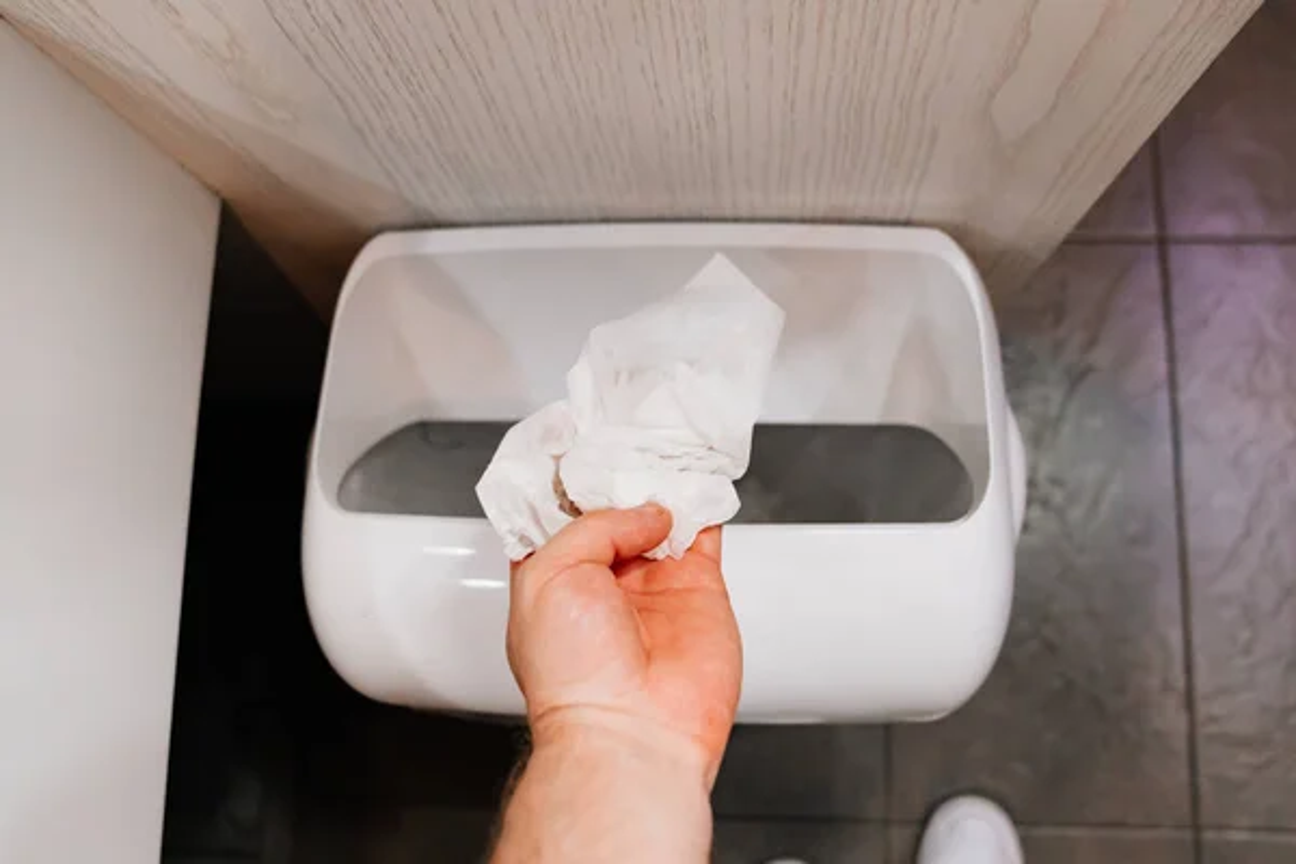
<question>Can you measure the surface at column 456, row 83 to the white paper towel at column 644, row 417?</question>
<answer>The straight-line distance between the surface at column 456, row 83 and the white paper towel at column 644, row 417 is 0.144 m.</answer>
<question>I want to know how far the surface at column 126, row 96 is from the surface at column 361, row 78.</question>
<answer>The vector from the surface at column 126, row 96 to the surface at column 361, row 78 has a length of 0.097 m.</answer>
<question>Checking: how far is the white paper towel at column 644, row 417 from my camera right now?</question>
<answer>Seen from the camera, the white paper towel at column 644, row 417 lies at a depth of 0.683 m.</answer>
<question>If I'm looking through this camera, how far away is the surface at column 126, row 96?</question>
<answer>The range from the camera to the surface at column 126, row 96 is 0.709 m.</answer>
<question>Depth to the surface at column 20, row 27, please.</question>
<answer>Measured from the camera, the surface at column 20, row 27 is 0.660 m away.</answer>
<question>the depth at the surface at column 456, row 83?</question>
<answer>The depth of the surface at column 456, row 83 is 0.688 m.</answer>
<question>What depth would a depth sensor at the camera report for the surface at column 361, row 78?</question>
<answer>The surface at column 361, row 78 appears at a camera distance of 0.687 m.</answer>
